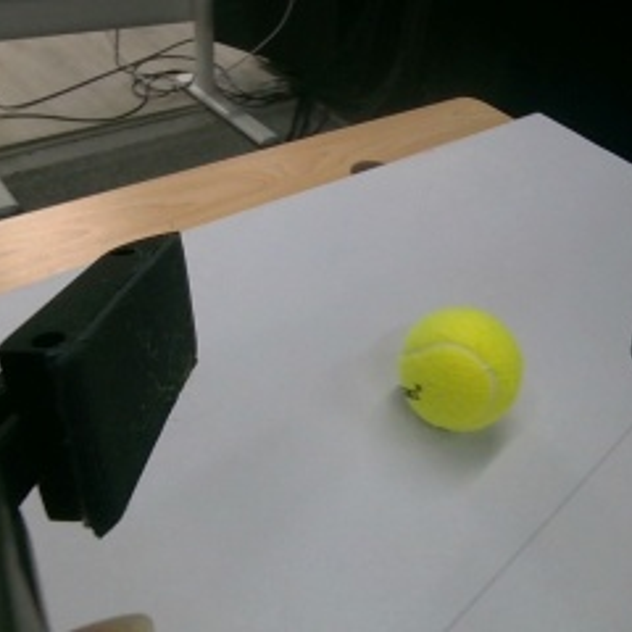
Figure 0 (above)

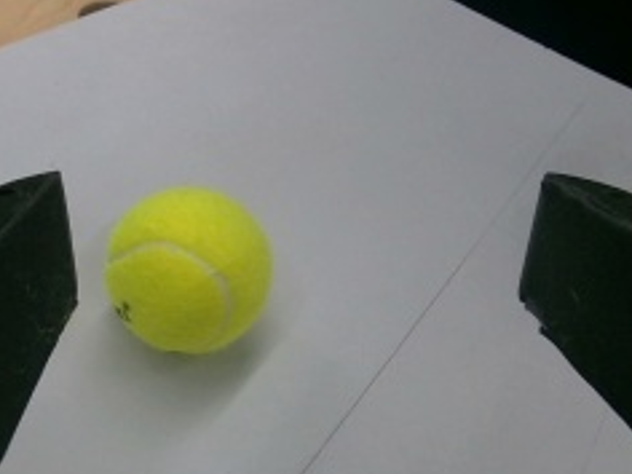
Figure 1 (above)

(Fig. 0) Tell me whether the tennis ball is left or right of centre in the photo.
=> Right.
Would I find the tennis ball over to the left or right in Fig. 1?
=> Left.
